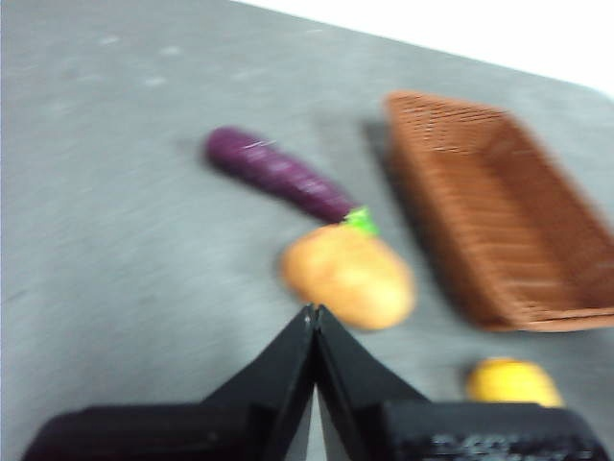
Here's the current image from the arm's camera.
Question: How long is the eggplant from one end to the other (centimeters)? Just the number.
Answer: 13.8

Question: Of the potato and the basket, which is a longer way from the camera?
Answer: basket

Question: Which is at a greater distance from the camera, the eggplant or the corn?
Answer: eggplant

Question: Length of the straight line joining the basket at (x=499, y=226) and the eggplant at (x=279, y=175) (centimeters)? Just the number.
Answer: 25.5

